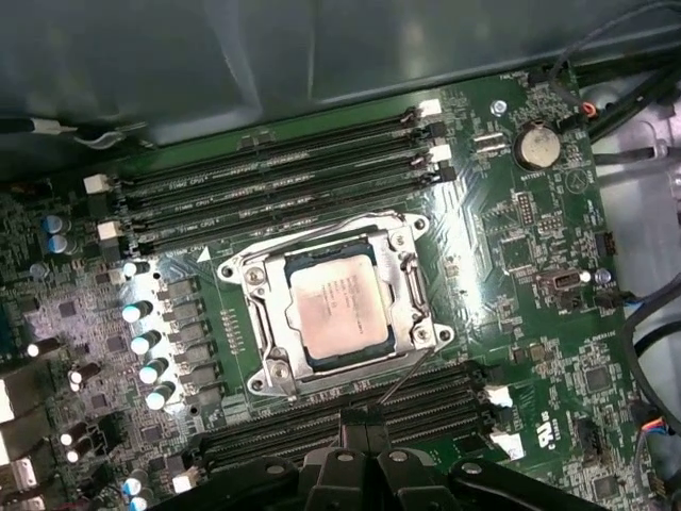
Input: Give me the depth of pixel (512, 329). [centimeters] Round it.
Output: 21 centimeters.
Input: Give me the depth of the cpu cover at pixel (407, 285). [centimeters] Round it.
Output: 20 centimeters.
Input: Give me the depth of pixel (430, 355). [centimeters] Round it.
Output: 21 centimeters.
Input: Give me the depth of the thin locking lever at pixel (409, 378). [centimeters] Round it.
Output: 21 centimeters.
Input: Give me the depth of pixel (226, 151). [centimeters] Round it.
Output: 20 centimeters.
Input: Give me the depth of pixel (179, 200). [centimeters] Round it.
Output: 19 centimeters.
